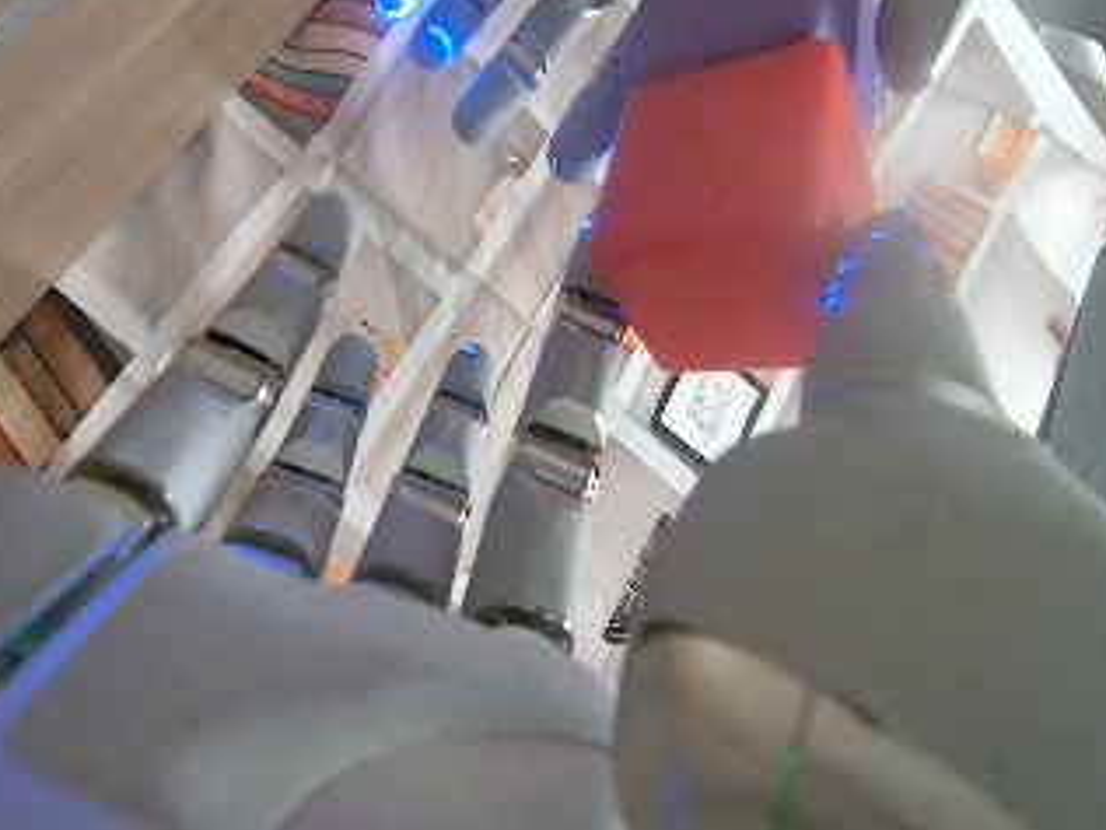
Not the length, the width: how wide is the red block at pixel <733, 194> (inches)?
1.8 inches
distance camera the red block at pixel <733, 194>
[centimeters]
12.6 centimeters
